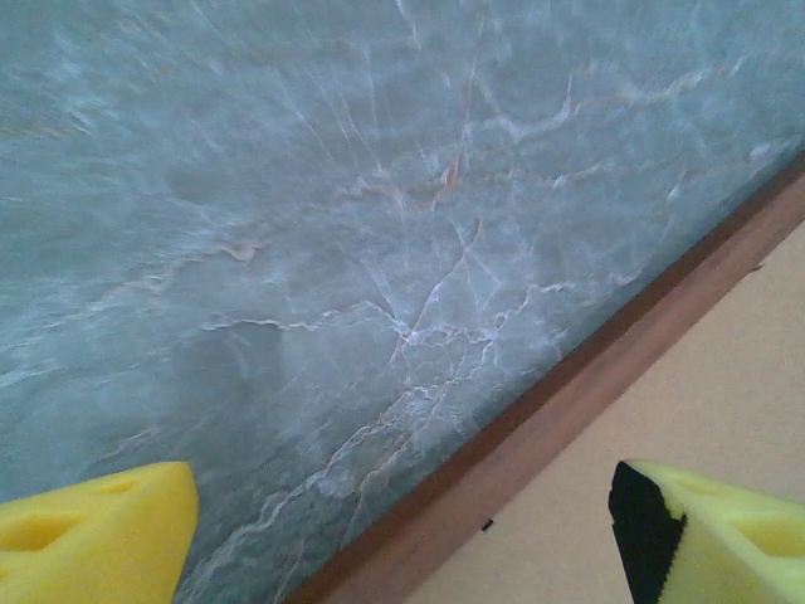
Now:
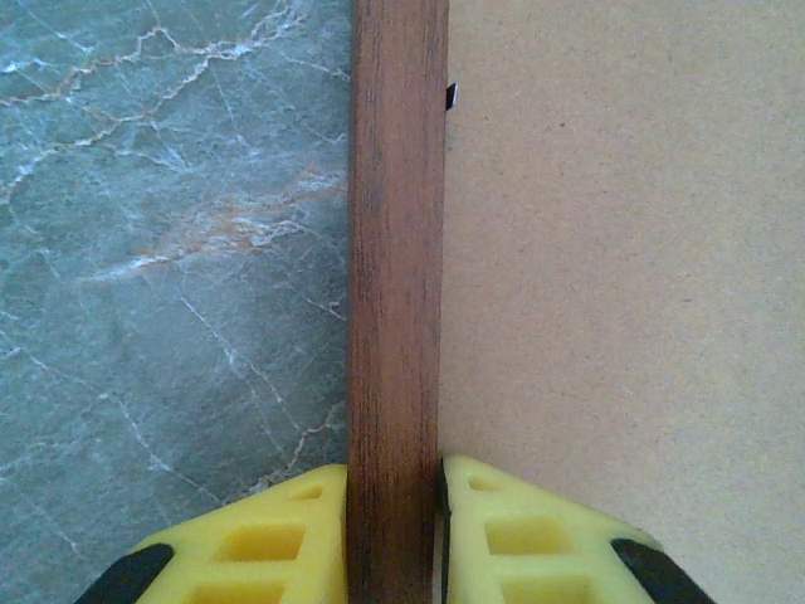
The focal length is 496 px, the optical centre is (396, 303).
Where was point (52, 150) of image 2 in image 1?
out of view
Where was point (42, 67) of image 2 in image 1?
out of view
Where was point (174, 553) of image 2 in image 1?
on the gripper
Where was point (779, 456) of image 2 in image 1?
out of view
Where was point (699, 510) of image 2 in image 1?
out of view
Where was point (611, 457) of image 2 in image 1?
out of view
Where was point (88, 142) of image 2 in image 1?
out of view
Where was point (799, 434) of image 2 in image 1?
out of view
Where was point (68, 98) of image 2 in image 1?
out of view
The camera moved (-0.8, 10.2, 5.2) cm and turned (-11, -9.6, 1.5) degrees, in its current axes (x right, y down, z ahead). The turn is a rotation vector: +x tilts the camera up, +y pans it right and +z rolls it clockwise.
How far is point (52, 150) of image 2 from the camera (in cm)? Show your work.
Match in image 1: out of view, so can't triangulate
Depth ≈ 8.6 cm
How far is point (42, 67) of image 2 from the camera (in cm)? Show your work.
Match in image 1: out of view, so can't triangulate
Depth ≈ 8.5 cm
